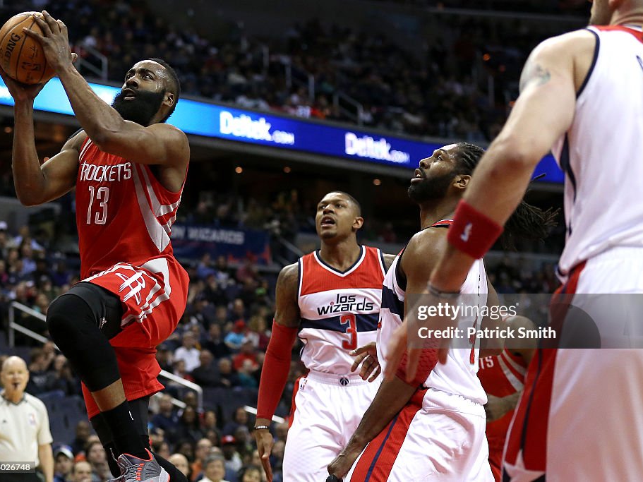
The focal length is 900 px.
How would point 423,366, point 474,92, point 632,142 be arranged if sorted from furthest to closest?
point 474,92 → point 423,366 → point 632,142

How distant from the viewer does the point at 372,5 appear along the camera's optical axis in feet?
100

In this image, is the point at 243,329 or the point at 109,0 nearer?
the point at 243,329

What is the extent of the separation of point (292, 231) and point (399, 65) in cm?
851

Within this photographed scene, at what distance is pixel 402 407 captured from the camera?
3.99 meters

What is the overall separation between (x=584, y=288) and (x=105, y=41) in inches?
809

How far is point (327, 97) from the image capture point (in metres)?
25.4

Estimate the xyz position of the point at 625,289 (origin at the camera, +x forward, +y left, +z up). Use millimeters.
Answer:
(2432, -829, -133)

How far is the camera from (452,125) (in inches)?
1048

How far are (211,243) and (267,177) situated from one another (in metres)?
7.56

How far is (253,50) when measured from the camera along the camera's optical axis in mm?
25771

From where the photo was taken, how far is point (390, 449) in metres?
3.93

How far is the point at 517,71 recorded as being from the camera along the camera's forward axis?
98.3ft

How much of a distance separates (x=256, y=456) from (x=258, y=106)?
12.6 meters

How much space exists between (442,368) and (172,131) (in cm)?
185

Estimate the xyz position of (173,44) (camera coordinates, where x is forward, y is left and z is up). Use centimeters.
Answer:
(2338, 383, 511)

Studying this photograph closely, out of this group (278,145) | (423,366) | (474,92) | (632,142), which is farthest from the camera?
(474,92)

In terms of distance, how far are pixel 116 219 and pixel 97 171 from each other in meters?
0.31

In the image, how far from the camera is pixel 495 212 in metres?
2.46

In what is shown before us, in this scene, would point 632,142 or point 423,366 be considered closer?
point 632,142

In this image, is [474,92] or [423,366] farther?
[474,92]

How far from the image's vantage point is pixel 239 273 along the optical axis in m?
19.8

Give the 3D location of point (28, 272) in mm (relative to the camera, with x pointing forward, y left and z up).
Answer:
(15533, 5039, -546)
